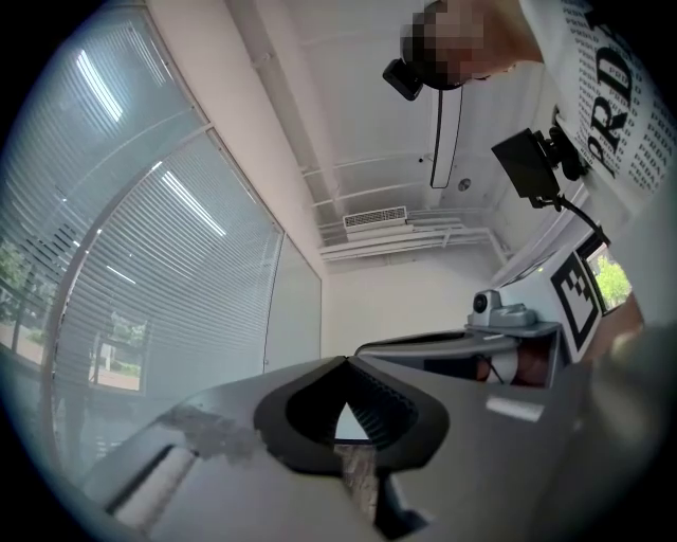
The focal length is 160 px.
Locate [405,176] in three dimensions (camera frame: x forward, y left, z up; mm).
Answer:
(2127, -981, 1455)

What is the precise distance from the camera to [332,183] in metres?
2.247

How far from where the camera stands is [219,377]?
0.692 m

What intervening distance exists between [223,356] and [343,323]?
1905 millimetres

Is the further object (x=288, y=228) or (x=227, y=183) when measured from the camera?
(x=288, y=228)

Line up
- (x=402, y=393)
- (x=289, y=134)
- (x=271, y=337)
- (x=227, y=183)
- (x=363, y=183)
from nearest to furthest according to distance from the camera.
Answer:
1. (x=402, y=393)
2. (x=227, y=183)
3. (x=271, y=337)
4. (x=289, y=134)
5. (x=363, y=183)

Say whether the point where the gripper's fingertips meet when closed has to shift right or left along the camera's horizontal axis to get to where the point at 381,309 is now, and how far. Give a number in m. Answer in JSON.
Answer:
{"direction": "right", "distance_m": 0.633}

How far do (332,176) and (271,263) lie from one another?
5.317 ft

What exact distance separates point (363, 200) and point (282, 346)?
7.819 feet

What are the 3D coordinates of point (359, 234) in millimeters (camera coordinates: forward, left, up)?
(2535, -289, 602)

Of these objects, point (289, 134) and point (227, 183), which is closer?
point (227, 183)

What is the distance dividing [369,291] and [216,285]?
2.204m

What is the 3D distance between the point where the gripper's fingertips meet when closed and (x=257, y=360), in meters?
1.275

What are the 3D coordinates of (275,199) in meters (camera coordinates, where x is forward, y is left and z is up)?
(1.517, 0.686, 0.754)

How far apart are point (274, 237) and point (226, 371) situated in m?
1.192

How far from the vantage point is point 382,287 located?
8.598 feet

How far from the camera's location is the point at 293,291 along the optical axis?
1.723m

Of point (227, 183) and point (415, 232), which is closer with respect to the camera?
point (227, 183)

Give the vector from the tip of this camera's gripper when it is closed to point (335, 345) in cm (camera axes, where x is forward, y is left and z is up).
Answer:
(225.0, 9.3, -110.6)

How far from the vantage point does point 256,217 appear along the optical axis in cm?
124.8

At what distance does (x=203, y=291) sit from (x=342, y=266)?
234.7 centimetres

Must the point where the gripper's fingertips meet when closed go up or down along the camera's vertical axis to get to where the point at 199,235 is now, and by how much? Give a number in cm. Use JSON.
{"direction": "up", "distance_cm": 25.7}

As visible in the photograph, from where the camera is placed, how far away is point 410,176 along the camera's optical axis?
83.44 inches

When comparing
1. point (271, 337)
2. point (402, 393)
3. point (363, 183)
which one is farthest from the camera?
point (363, 183)

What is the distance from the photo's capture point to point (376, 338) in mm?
2306

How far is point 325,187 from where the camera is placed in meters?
2.317

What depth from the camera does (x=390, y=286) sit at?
2.594 metres
